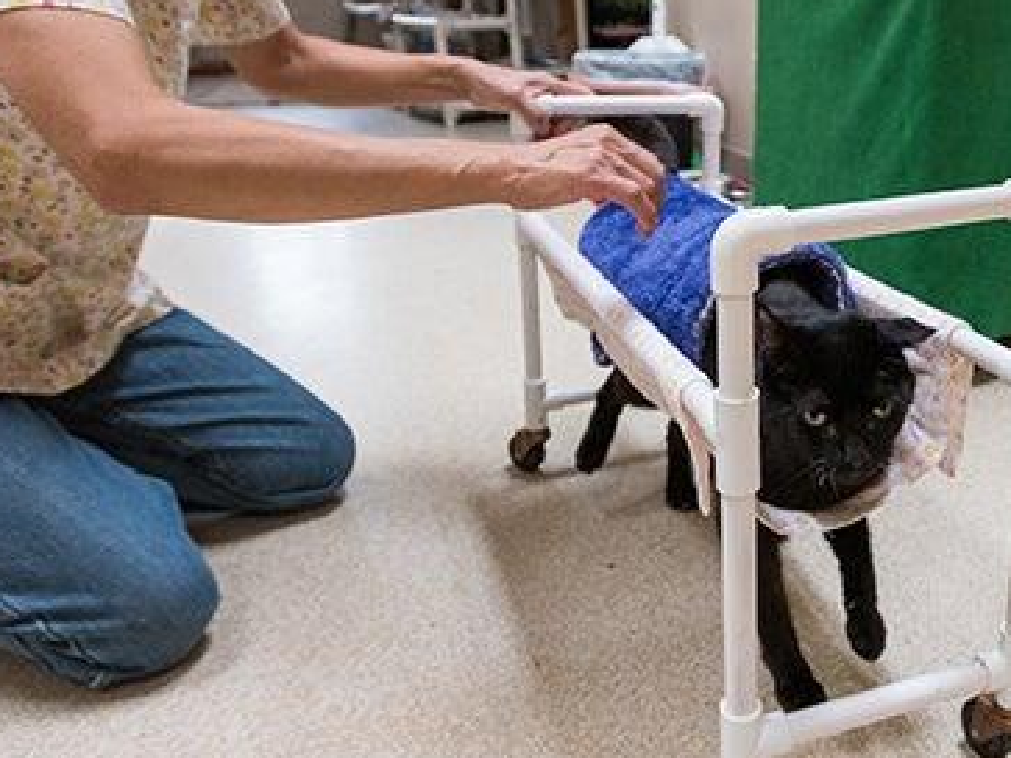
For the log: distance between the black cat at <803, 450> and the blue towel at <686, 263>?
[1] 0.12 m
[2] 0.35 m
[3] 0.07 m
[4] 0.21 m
[4] 0.21 m
